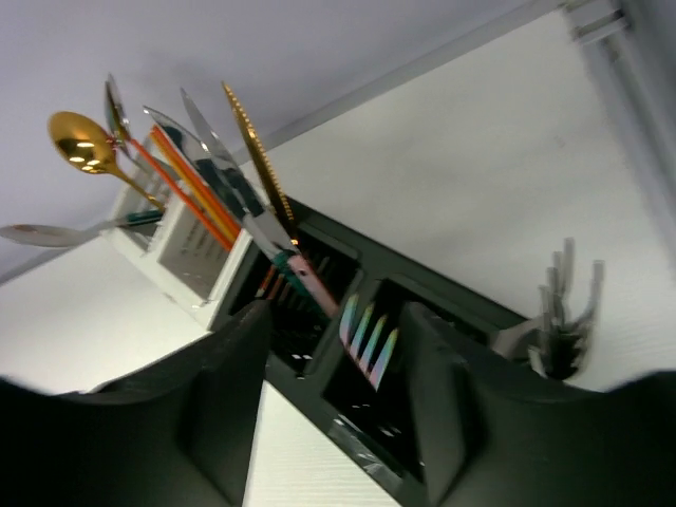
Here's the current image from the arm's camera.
Can you measure the black slotted caddy located at [423, 277] to the spot at pixel [353, 217]? Use a full sentence. Answer: Taking depth into account, the black slotted caddy located at [423, 277] and the spot at pixel [353, 217] are 196 mm apart.
Work out how far the spot at pixel [351, 286] is from the camera's viewpoint. Use a full sentence. Answer: Seen from the camera, the spot at pixel [351, 286] lies at a depth of 238 mm.
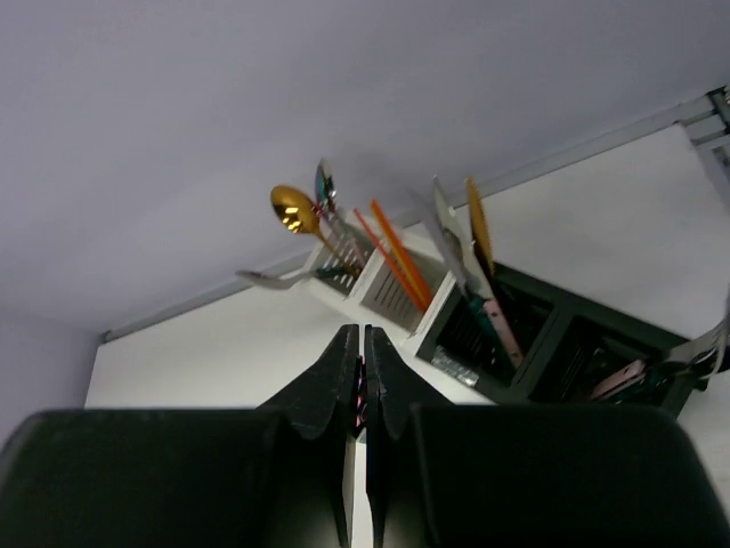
Can you measure the spot at pixel [383, 267] to the gold spoon located at [291, 207]? Use a full sentence. Answer: Taking depth into account, the spot at pixel [383, 267] and the gold spoon located at [291, 207] are 131 mm apart.
Work out how far the gold spoon located at [291, 207] is from the camera's viewpoint. Use a full sentence. Answer: Seen from the camera, the gold spoon located at [291, 207] lies at a depth of 508 mm.
